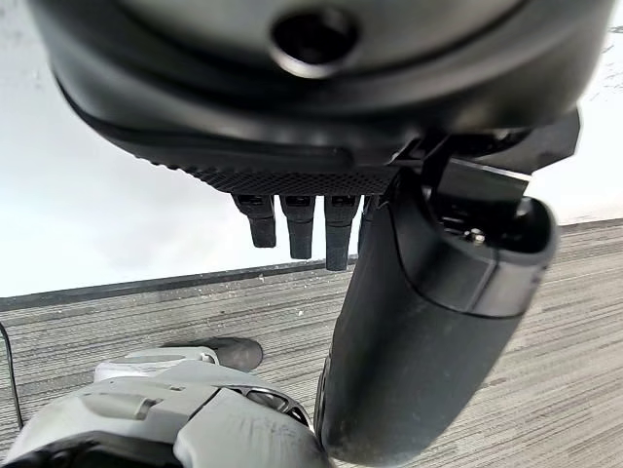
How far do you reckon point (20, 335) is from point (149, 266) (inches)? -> 8.9 inches
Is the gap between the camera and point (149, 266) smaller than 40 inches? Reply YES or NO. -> YES
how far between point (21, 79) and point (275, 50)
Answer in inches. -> 13.2 inches
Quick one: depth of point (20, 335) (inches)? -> 18.9 inches
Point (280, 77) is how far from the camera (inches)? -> 1.8 inches
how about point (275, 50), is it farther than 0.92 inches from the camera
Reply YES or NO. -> YES
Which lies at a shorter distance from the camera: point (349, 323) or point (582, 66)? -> point (582, 66)
